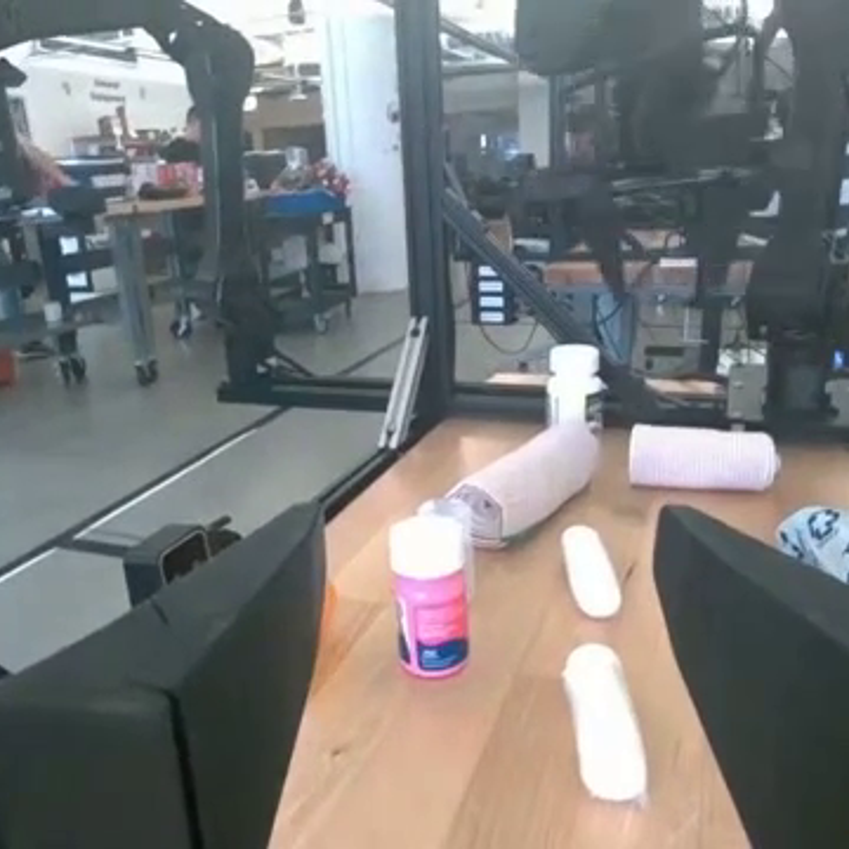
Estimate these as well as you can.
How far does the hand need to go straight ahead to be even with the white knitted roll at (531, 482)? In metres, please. About 0.388 m
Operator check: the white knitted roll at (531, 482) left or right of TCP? Right
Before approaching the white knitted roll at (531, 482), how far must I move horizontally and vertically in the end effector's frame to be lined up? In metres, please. 0.066 m right; 0.172 m down
